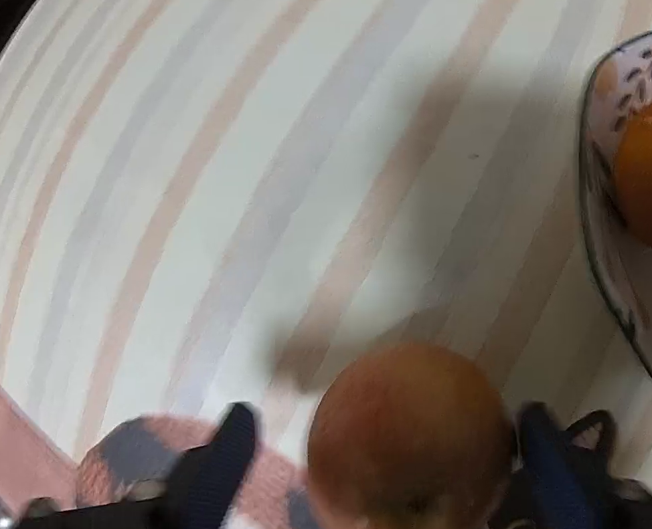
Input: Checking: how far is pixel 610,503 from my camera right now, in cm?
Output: Roughly 5.7cm.
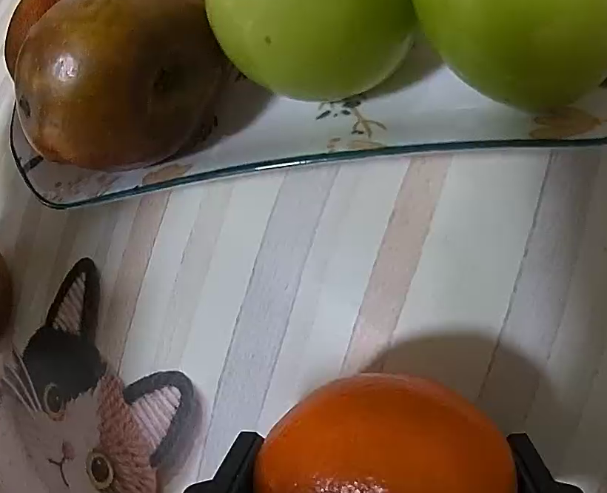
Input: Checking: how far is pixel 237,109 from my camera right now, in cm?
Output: Roughly 15.1cm.
